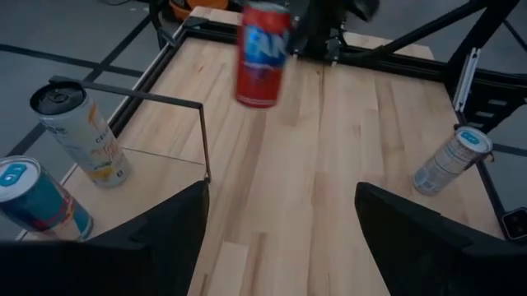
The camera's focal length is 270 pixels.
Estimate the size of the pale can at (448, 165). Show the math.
Physical span ≈ 14.1 cm
Endpoints: (421, 192), (482, 132)
Apparent span = √((482 − 421)² + (192 − 132)²) = 86 px
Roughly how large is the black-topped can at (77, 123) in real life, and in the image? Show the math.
Physical span ≈ 15.8 cm
Endpoints: (46, 86), (124, 179)
Apparent span = √((124 − 46)² + (179 − 86)²) = 121 px
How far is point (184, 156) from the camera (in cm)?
50.1
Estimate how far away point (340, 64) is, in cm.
73.5
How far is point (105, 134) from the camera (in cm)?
33.8
